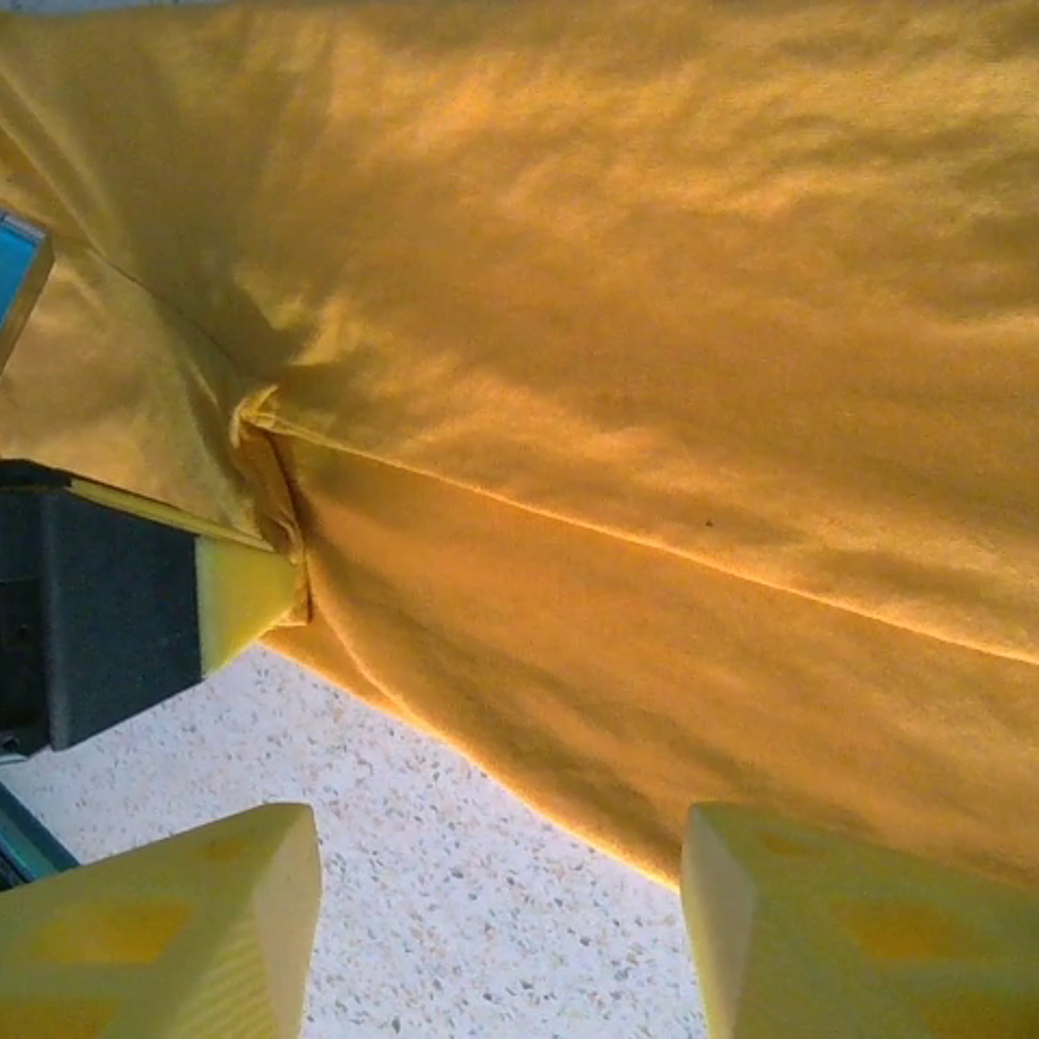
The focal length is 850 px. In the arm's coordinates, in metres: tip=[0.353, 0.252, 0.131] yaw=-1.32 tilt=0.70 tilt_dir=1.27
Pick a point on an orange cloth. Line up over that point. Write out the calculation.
Orange cloth: pixel (695, 362)
Going straight down, the gripper lands at: (800, 633)
Offset right in the picture: about -0.024 m
Offset up in the picture: about 0.060 m
Picture right, in the arm's axes = (cos(yaw), sin(yaw)) = (cos(-1.32), sin(-1.32)) = (0.248, -0.969)
Picture up, in the arm's axes = (-sin(yaw), cos(yaw)) = (0.969, 0.248)
Move = offset right * picture right + offset up * picture up = -0.024 * (0.248, -0.969) + 0.060 * (0.969, 0.248) = (0.052, 0.038) m
Target = tip + move = (0.353, 0.252) + (0.052, 0.038) = (0.405, 0.290) m
Length of the move = sqrt(0.052^2 + 0.038^2) = 0.064 m
Lined up before the move (within 0.02 m)? 0.064 >= 0.02, so no
